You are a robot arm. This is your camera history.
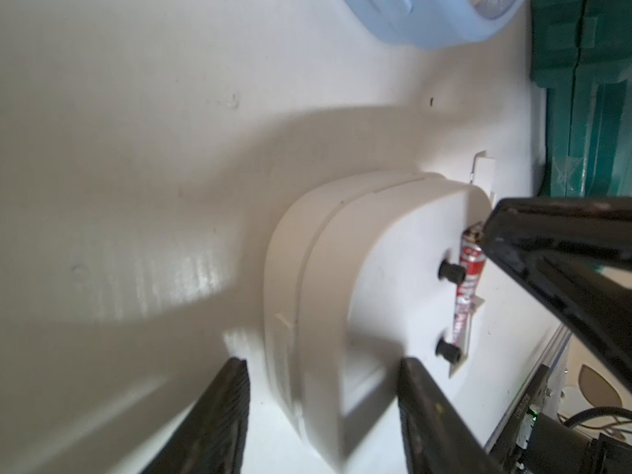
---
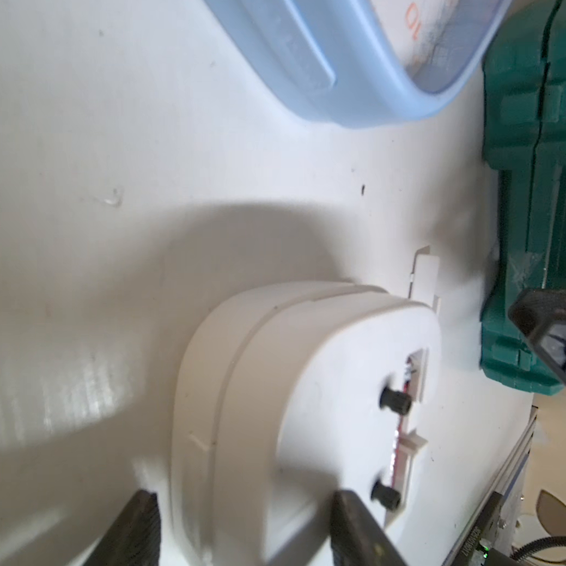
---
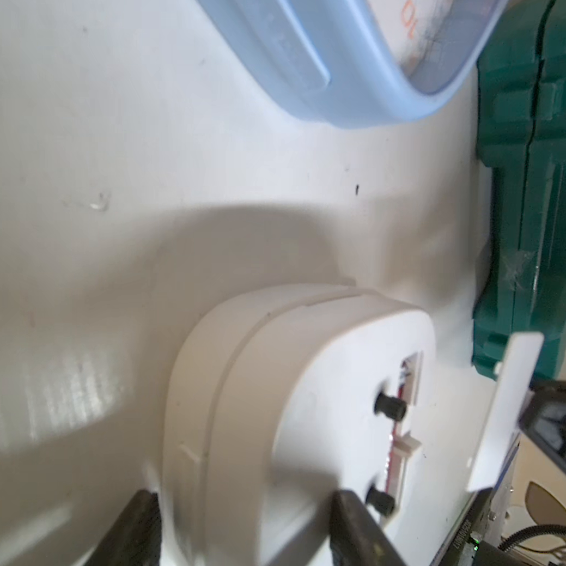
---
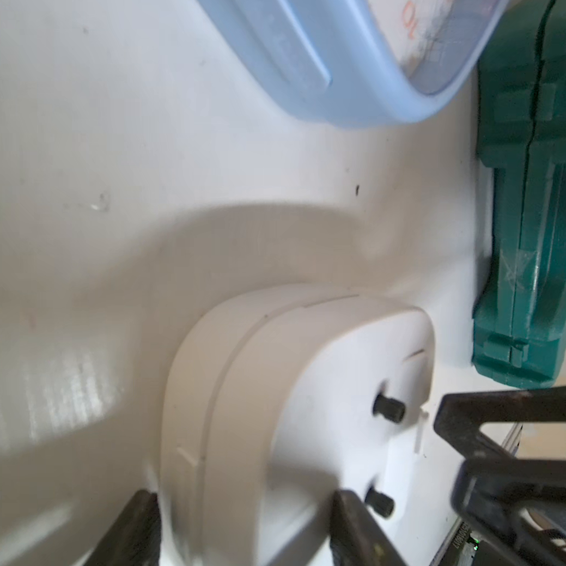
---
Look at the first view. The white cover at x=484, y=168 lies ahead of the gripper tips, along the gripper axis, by 12.2 cm.
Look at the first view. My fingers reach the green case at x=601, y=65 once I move 17.4 cm to the right, 7.1 cm up and 14.6 cm forward.
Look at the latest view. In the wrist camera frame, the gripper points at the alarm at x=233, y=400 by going up.
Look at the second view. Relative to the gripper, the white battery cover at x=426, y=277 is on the right.
